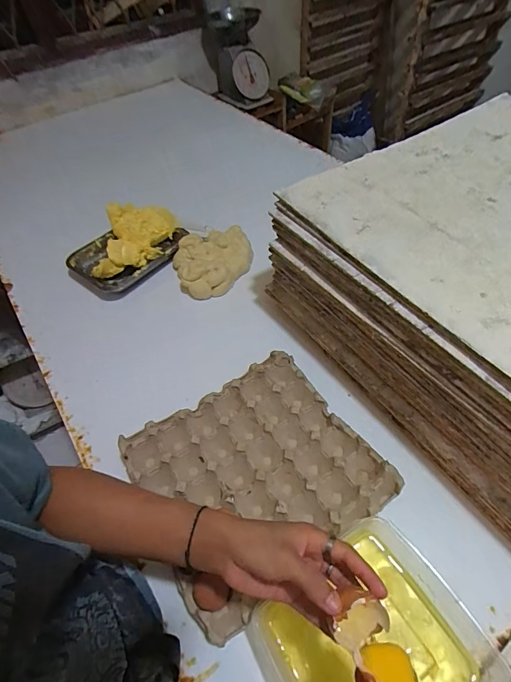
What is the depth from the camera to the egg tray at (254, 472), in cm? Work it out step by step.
Edges: (188, 613), (375, 450)
Real size across the line of sight ≈ 37.2 cm
Size in the image = √((375 − 188)² + (613 − 450)²) = 248 px
Focal length ≈ 360 px
Depth = focal length × real size ÷ size in the image = 360 × 37.2 ÷ 248 = 54.0 cm
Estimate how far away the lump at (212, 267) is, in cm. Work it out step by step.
Edges: (172, 262), (251, 262)
Real size across the line of sight ≈ 18.6 cm
Size in the image = 251 − 172 = 79 px
Depth = focal length × real size ÷ size in the image = 360 × 18.6 ÷ 79 = 84.8 cm
